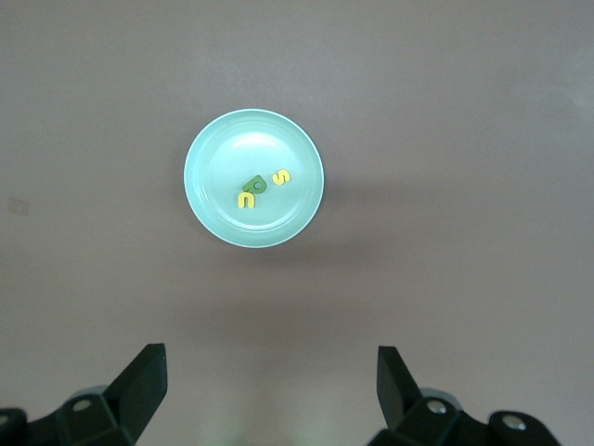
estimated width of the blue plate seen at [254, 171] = 197 mm
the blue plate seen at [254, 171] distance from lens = 529 mm
